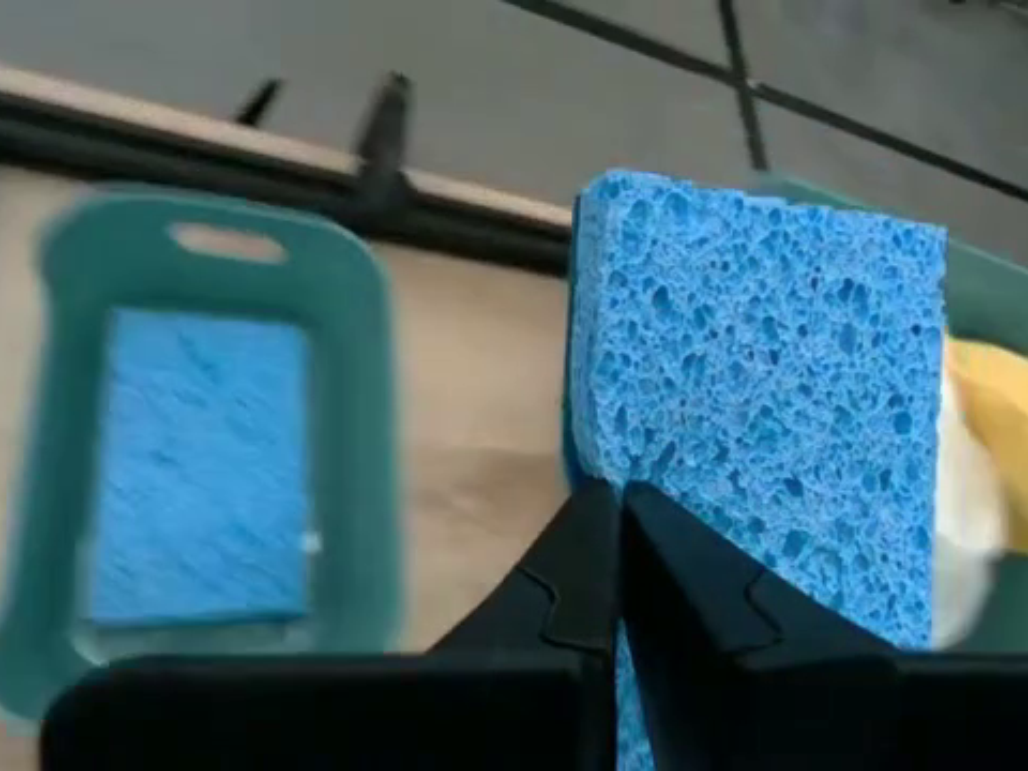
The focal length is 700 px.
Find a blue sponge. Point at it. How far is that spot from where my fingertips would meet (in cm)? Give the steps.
Where the fingertips would meet: pixel (623, 514), depth ≈ 11.0 cm
Blue sponge: pixel (200, 557), depth ≈ 21.2 cm
Forward = object depth - fingertip depth = 21.2 - 11.0 = 10.2 cm
Right of the fingertips ≈ -12.0 cm
Down from the fingertips ≈ 3.1 cm
Straight-line distance = √(forward² + right² + down²) = √(10.2² + (-12.0)² + 3.1²) = 16.1 cm
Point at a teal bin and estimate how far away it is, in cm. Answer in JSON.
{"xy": [133, 258], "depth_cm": 22.5}
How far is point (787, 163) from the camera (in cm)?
205.8
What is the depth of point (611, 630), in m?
0.06
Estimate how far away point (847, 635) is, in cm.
6.0
